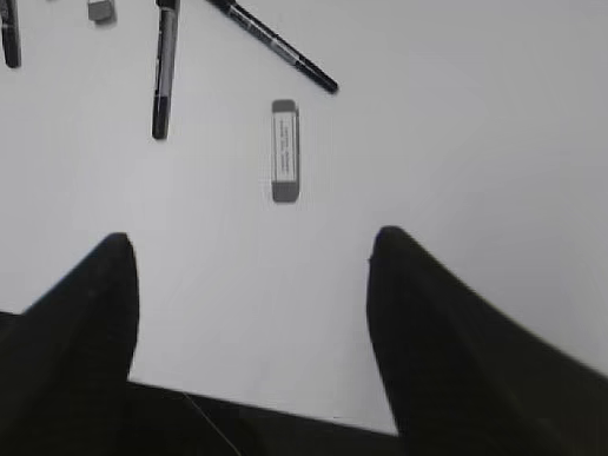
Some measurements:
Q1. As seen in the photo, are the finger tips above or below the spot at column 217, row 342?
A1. Above

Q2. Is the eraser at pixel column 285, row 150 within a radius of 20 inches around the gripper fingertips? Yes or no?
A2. Yes

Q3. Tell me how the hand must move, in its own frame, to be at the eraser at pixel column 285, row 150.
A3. 0.9 inches to the right, 3.1 inches down, 9.2 inches forward

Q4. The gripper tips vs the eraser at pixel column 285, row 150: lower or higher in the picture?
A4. Lower

